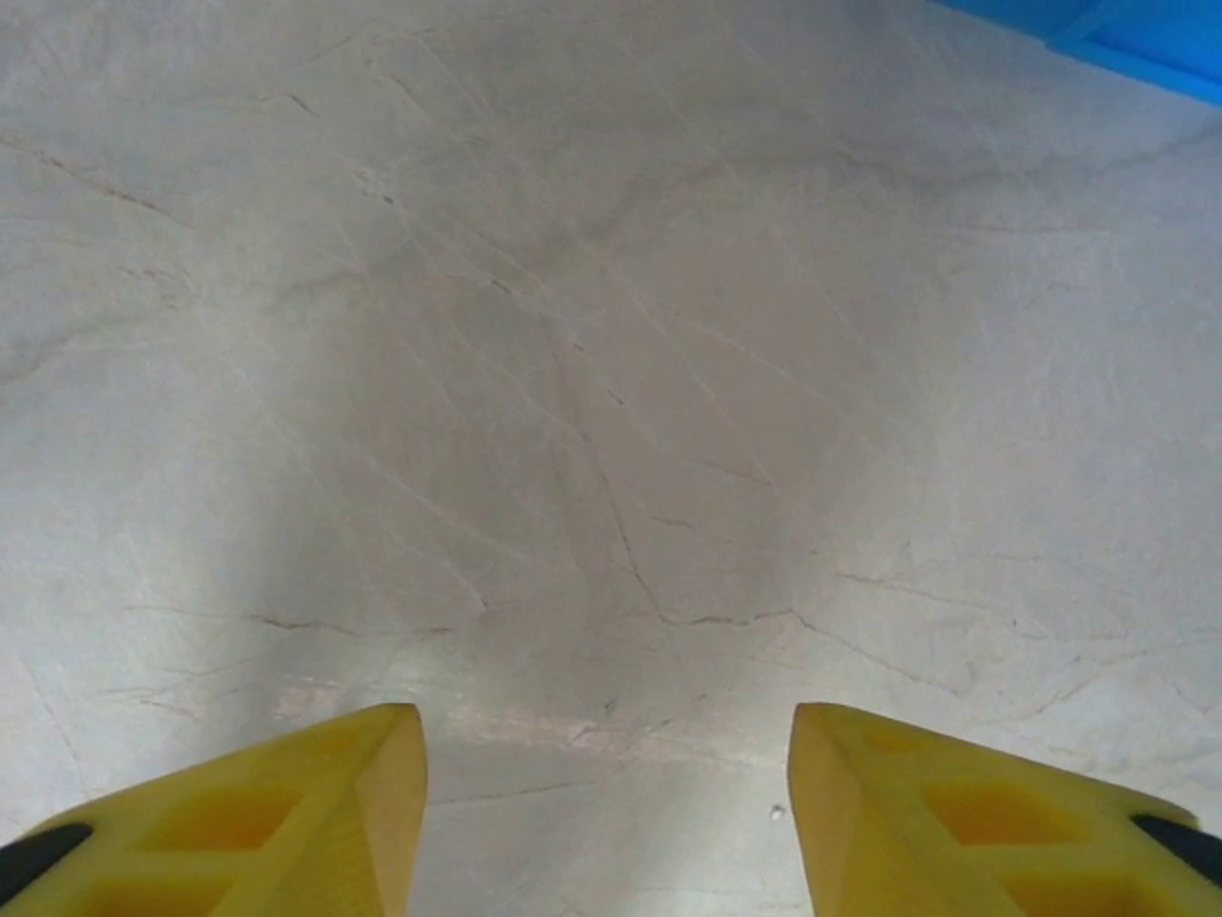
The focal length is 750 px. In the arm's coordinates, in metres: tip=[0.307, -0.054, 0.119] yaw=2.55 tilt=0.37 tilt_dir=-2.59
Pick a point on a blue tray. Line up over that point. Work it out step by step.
Blue tray: pixel (1165, 42)
Where the gripper would land: (540, 551)
Offset right in the image ≈ 0.128 m
Offset up in the image ≈ 0.114 m
Image right, in the arm's axes = (cos(yaw), sin(yaw)) = (cos(2.55), sin(2.55)) = (-0.830, 0.558)
Image up, in the arm's axes = (-sin(yaw), cos(yaw)) = (-0.558, -0.830)
Move = offset right * image right + offset up * image up = 0.128 * (-0.830, 0.558) + 0.114 * (-0.558, -0.830) = (-0.170, -0.023) m
Target = tip + move = (0.307, -0.054) + (-0.170, -0.023) = (0.137, -0.077) m
Distance to move = sqrt((-0.170)^2 + (-0.023)^2) = 0.172 m
Lined up already (within 0.02 m)? 0.172 >= 0.02, so no
